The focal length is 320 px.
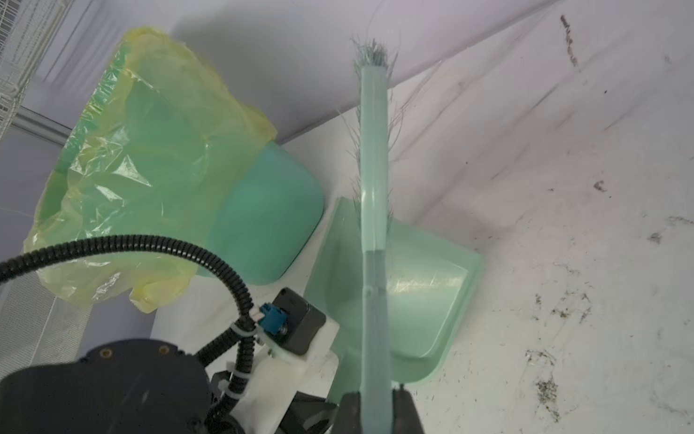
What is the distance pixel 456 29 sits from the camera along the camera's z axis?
41.7 centimetres

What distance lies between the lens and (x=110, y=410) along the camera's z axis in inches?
5.19

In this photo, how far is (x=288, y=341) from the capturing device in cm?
20.6

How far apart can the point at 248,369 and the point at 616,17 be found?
0.44 m

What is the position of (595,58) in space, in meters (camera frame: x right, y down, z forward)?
(0.246, -0.147, 0.298)

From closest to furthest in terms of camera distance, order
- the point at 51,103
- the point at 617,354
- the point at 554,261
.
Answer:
1. the point at 617,354
2. the point at 554,261
3. the point at 51,103

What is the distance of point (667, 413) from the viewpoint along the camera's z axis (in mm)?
190

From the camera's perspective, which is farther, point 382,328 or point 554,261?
point 554,261

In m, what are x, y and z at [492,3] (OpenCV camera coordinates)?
(0.181, -0.246, 0.385)

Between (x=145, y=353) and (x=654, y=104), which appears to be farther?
(x=654, y=104)

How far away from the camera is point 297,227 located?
17.79 inches

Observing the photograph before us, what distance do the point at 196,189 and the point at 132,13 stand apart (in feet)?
0.97

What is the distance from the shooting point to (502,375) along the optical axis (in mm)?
260

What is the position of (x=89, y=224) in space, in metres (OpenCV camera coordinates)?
(-0.222, 0.007, 0.294)

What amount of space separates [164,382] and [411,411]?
0.12 meters

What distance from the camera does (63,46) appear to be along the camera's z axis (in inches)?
20.26

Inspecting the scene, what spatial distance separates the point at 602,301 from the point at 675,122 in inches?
5.95

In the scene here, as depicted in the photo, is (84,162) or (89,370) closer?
(89,370)

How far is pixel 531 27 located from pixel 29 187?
866mm

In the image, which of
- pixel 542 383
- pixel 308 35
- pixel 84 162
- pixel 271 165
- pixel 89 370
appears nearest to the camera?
pixel 89 370

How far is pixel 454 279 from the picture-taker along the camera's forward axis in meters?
0.27

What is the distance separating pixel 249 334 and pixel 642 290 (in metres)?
0.28

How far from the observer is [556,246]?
26.7 cm
